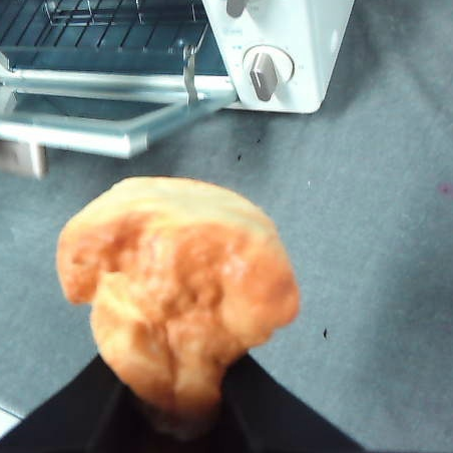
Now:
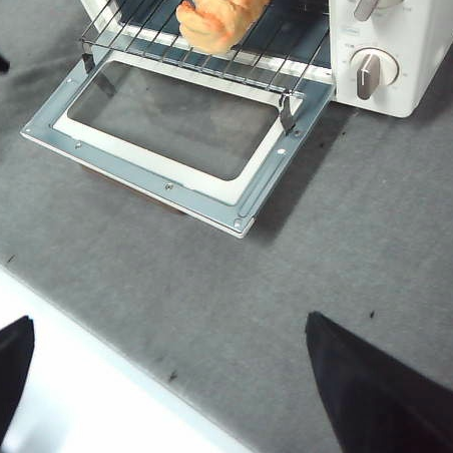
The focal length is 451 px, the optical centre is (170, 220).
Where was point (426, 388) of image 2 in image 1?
on the gripper
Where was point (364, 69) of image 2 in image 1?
[256, 69]
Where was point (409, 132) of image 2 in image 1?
[324, 127]
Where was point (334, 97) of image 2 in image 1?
[237, 104]
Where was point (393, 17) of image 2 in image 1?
[270, 8]
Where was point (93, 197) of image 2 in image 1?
[10, 261]
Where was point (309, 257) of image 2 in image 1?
hidden
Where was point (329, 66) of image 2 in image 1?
[226, 73]
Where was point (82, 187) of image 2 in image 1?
out of view
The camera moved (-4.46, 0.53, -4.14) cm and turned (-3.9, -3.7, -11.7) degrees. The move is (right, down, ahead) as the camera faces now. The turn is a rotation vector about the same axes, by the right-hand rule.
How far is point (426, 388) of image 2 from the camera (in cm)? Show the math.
Match in image 1: it moves with the camera, so can't triangulate
Depth by eye ≈ 8.2 cm
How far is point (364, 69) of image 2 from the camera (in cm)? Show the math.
Match in image 1: (256, 69)
Lens distortion: small
With the camera's turn undone = (256, 69) rotated by (3.9, 3.7, 11.7) degrees = (322, 56)
Parallax in x = 322 − 364 = -42 px
Pixels from centre = 322 − 170 = 152 px
Depth = (focal length × move right − pixels from centre × move ahead) / parallax = (451 × (-4.46) − 152 × (-4.14)) / (-42) = (-2011.46 − (-629.28)) / (-42) = -1382.18 / (-42) = 32.9 cm
